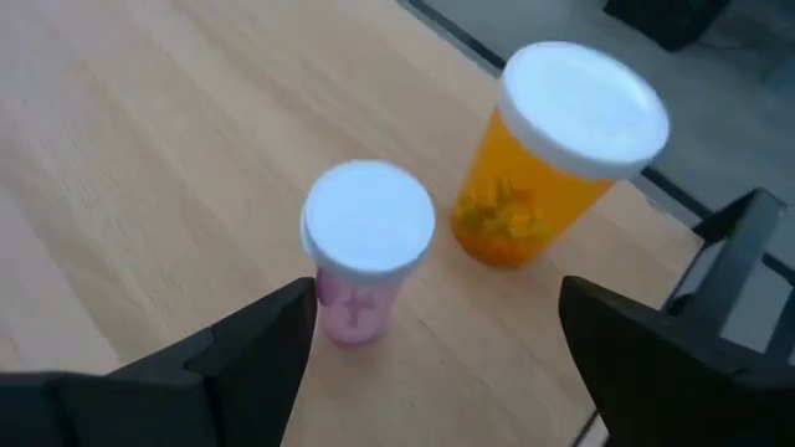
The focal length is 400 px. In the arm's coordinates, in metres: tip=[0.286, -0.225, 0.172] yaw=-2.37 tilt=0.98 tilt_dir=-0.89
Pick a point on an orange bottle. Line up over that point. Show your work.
Orange bottle: at (555, 157)
Going straight down, the gripper lands at: (425, 330)
Error right in the picture ≈ 0.021 m
Error up in the picture ≈ 0.022 m
Picture right, in the arm's axes = (cos(yaw), sin(yaw)) = (cos(-2.37), sin(-2.37)) = (-0.717, -0.697)
Picture up, in the arm's axes = (-sin(yaw), cos(yaw)) = (0.697, -0.717)
Move = error right × picture right + error up × picture up = 0.021 × (-0.717, -0.697) + 0.022 × (0.697, -0.717) = (0.000, -0.030) m
Target = tip + move = (0.286, -0.225) + (0.000, -0.030) = (0.286, -0.255) m
Distance to move = √(0.000² + (-0.030)²) = 0.030 m
Lined up before the move (within 0.02 m)? 0.030 ≥ 0.02, so no
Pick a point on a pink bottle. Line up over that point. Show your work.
Pink bottle: at (364, 248)
Going straight down, the gripper lands at: (425, 330)
Error right in the picture ≈ -0.023 m
Error up in the picture ≈ -0.007 m, after correcting for the viewing angle (in raw pixels, the point is above the landing spot)
Picture right, in the arm's axes = (cos(yaw), sin(yaw)) = (cos(-2.37), sin(-2.37)) = (-0.717, -0.697)
Picture up, in the arm's axes = (-sin(yaw), cos(yaw)) = (0.697, -0.717)
Move = error right × picture right + error up × picture up = -0.023 × (-0.717, -0.697) + (-0.007) × (0.697, -0.717) = (0.012, 0.021) m
Target = tip + move = (0.286, -0.225) + (0.012, 0.021) = (0.298, -0.204) m
Distance to move = √(0.012² + 0.021²) = 0.024 m
Lined up before the move (within 0.02 m)? 0.024 ≥ 0.02, so no
